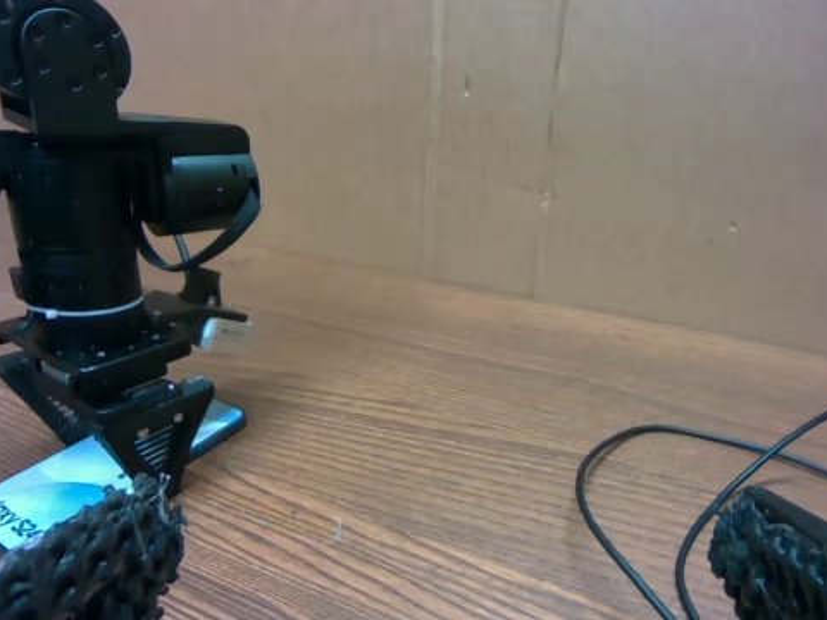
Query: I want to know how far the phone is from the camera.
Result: Roughly 0.321 m.
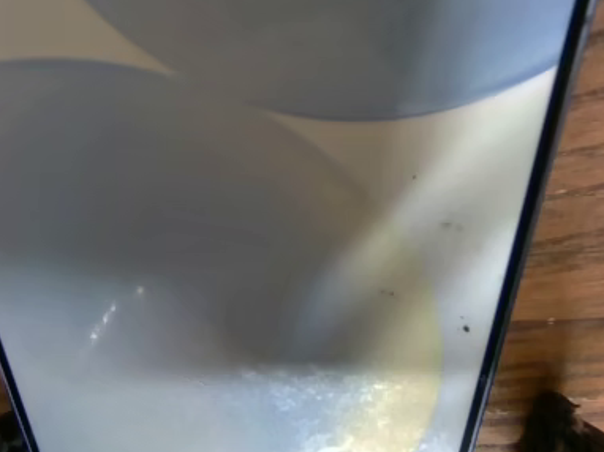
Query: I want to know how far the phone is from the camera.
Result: Roughly 0.059 m.
